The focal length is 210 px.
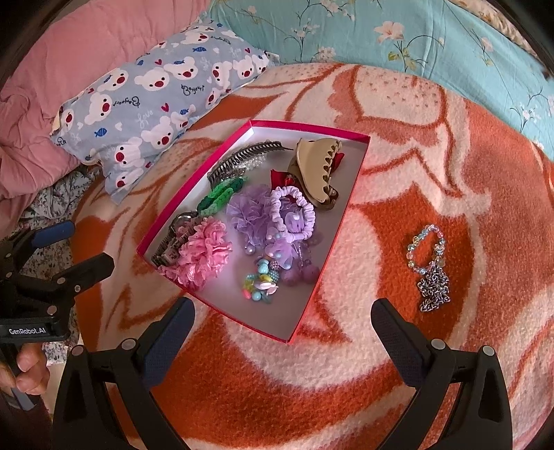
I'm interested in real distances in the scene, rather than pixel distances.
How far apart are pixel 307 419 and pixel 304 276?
0.134 m

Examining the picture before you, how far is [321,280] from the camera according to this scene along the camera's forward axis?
0.654 ft

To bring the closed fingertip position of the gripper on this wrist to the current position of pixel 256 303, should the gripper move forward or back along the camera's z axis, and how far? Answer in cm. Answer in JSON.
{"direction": "forward", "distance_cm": 6.4}

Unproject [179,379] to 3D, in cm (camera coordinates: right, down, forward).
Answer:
(-10.1, 13.9, 16.0)

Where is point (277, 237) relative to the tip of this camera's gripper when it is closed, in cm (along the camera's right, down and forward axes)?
(-0.4, -3.7, 5.6)

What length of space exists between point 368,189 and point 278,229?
0.457 feet

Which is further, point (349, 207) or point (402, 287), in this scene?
point (349, 207)

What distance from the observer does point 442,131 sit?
272 millimetres

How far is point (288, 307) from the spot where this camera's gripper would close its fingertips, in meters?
0.063

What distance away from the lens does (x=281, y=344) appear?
0.563 feet

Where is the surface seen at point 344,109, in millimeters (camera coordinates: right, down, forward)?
(117, -237, 331)

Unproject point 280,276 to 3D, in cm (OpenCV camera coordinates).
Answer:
(0.0, 3.7, 20.1)

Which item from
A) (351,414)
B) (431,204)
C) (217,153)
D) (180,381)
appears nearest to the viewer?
(351,414)

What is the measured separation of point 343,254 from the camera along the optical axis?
0.691ft

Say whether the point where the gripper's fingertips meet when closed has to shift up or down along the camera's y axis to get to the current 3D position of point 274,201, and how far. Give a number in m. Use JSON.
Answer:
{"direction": "up", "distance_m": 0.071}

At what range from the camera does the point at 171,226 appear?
234 mm

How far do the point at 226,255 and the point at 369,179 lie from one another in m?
0.200

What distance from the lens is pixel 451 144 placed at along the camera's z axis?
0.263m

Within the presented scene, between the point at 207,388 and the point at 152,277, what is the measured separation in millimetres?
141

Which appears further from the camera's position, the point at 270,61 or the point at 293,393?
the point at 270,61

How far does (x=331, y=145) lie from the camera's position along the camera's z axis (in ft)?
0.833

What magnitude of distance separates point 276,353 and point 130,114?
0.456 metres

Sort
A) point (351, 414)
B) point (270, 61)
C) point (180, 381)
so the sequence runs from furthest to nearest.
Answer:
point (270, 61) > point (180, 381) > point (351, 414)

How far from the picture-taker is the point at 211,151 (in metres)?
0.340

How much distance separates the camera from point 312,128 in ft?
0.976

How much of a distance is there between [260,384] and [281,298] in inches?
3.27
